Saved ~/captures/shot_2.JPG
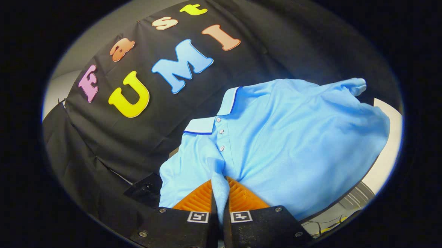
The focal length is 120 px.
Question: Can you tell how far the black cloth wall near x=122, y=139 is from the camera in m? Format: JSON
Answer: {"result_m": 0.688}

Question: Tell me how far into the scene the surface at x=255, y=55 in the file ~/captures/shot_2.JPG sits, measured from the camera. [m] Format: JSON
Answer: {"result_m": 0.751}

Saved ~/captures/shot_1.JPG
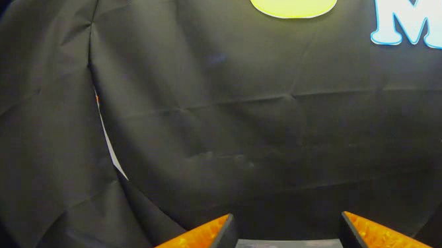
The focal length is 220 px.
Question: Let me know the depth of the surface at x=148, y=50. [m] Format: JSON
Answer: {"result_m": 0.562}

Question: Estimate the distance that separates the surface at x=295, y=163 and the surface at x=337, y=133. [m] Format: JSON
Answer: {"result_m": 0.183}

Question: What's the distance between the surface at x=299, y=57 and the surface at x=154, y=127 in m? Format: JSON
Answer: {"result_m": 0.494}

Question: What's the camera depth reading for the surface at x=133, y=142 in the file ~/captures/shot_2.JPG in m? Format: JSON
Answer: {"result_m": 0.734}

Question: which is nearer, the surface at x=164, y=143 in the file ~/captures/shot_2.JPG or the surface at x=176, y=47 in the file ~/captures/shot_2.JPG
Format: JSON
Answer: {"result": "surface at x=176, y=47 in the file ~/captures/shot_2.JPG"}

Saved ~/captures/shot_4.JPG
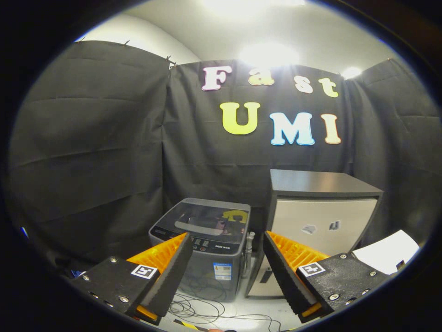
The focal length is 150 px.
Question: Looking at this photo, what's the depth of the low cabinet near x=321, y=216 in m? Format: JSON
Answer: {"result_m": 0.319}

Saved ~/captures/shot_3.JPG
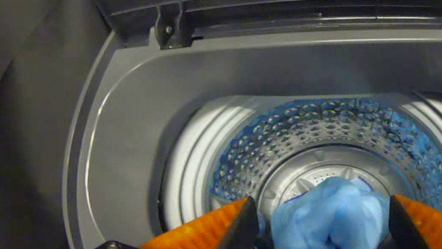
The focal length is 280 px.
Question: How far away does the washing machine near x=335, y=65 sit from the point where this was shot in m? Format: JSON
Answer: {"result_m": 0.170}

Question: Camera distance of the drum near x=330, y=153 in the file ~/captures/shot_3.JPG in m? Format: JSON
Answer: {"result_m": 0.199}

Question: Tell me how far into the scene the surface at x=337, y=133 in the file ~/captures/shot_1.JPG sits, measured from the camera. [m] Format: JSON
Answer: {"result_m": 0.627}

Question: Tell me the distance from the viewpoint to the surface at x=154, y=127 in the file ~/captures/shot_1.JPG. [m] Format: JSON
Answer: {"result_m": 0.648}

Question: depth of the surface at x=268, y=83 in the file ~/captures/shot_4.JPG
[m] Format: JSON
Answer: {"result_m": 1.098}

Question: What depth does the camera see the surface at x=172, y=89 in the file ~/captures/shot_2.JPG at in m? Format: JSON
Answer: {"result_m": 0.747}

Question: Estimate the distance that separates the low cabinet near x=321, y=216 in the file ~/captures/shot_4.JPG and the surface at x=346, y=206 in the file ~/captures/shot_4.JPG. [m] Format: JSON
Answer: {"result_m": 0.081}

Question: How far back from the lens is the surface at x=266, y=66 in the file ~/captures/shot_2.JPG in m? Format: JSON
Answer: {"result_m": 0.796}

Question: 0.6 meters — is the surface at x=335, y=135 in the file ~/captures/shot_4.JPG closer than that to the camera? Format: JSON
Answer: {"result": false}

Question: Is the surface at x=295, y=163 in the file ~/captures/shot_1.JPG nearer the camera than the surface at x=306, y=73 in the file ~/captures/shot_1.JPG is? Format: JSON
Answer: {"result": false}

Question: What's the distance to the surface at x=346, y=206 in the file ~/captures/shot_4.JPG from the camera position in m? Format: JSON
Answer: {"result_m": 0.295}

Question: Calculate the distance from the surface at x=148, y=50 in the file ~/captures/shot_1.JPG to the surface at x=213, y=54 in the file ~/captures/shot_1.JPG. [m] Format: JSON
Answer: {"result_m": 0.194}

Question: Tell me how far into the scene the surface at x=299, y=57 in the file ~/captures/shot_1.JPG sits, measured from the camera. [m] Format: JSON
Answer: {"result_m": 0.579}

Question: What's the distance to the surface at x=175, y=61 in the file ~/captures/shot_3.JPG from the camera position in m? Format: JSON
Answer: {"result_m": 0.204}

